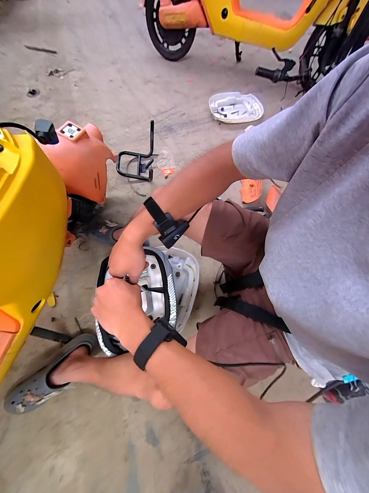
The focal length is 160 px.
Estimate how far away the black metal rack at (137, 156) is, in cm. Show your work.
Edges: (151, 119), (149, 181)
Actual span ≈ 34.1 cm
Span in the image = √((151 - 149)² + (181 - 119)²) = 62 px
Depth = focal length × actual span / span in the image = 160 × 34.1 / 62 = 88.0 cm
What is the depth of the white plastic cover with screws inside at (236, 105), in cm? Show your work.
Edges: (209, 109), (263, 106)
Actual span ≈ 37.6 cm
Span in the image = √((263 - 209)² + (109 - 106)²) = 54 px
Depth = focal length × actual span / span in the image = 160 × 37.6 / 54 = 111.4 cm
